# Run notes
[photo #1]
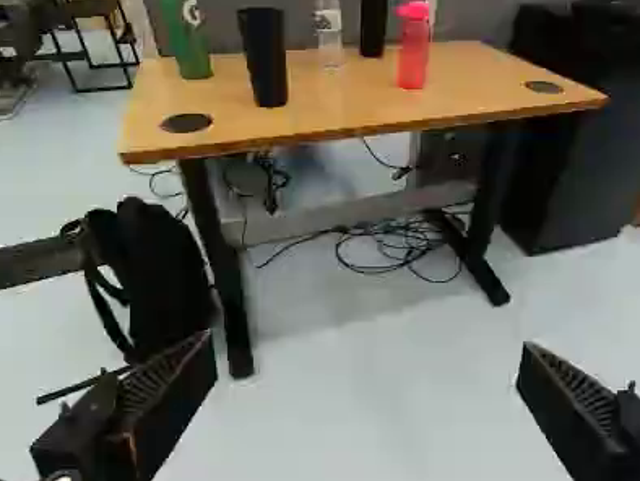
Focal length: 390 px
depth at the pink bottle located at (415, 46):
91.6 centimetres
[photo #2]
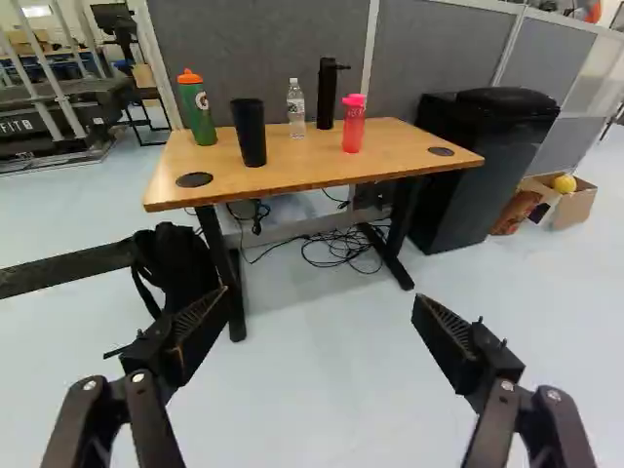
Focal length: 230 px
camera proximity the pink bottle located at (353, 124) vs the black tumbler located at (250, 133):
the black tumbler
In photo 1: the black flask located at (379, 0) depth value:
109.4 centimetres
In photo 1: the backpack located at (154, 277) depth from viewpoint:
113.1 centimetres
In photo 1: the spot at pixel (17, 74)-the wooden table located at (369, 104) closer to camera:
the wooden table located at (369, 104)
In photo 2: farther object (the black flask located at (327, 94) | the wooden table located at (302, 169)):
the black flask
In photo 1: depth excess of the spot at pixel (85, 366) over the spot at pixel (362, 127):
37.1 centimetres
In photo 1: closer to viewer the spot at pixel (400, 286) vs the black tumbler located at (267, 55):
the black tumbler located at (267, 55)
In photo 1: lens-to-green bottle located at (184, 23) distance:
95.5 centimetres
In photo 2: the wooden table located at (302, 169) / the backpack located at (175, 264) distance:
66.7 centimetres
